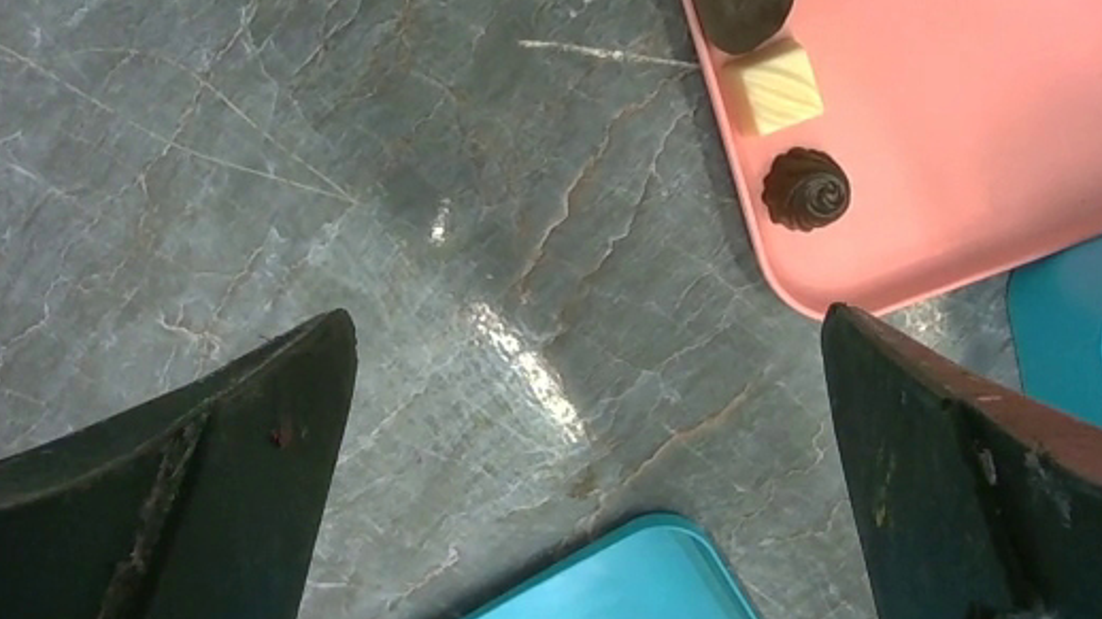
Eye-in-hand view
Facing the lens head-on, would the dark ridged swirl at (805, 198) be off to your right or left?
Left
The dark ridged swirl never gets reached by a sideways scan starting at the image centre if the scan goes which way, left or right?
Left
